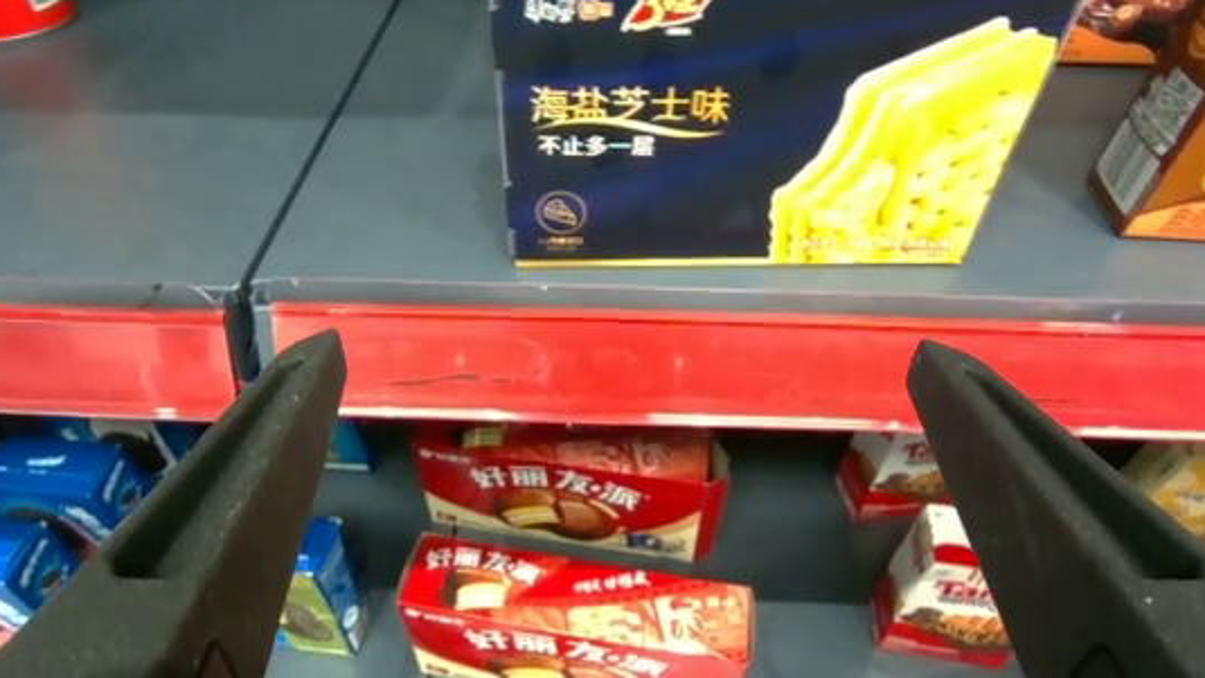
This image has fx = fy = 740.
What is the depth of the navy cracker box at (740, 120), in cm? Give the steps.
Real size ≈ 15.9 cm
Edge pixels: (503, 120), (1023, 120)
Size in pixels = 1023 - 503 = 520 px
Distance from the camera = focal length × real size / size in pixels = 740 × 15.9 / 520 = 22.6 cm
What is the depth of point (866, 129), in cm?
22.8
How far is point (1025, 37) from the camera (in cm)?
20.7
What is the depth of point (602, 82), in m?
0.216
